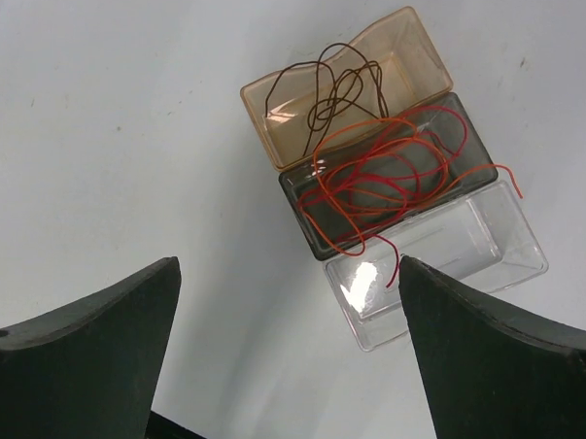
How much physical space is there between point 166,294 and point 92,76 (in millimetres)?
365

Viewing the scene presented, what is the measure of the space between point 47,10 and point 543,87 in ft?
1.711

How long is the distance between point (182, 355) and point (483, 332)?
35.3cm

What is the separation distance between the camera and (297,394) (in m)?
0.369

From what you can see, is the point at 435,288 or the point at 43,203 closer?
the point at 435,288

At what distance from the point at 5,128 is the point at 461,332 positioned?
0.491 m

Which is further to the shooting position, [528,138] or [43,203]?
[43,203]

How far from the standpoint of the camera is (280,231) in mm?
377

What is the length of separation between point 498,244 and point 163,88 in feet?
1.196

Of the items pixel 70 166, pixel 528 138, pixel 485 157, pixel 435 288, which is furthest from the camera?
pixel 70 166

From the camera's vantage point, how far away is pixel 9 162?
0.406m

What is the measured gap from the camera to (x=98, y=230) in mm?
394

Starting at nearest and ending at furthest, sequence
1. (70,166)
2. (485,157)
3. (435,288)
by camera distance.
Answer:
(435,288) → (485,157) → (70,166)

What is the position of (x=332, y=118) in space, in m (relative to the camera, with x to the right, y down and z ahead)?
(0.039, -0.100, 0.376)

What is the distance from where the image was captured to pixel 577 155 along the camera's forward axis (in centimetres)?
35.6

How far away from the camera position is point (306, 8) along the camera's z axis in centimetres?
38.6

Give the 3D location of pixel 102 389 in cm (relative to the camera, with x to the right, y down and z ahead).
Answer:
(-4.5, 4.0, 8.9)

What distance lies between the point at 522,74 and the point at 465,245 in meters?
0.174

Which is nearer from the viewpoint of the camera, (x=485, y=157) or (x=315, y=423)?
(x=485, y=157)

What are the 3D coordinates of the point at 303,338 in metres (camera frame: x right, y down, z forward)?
(0.010, 0.116, 0.371)

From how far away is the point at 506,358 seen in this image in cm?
7.5

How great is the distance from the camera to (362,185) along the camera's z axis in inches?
14.34

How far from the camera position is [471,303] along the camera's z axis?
0.094 m
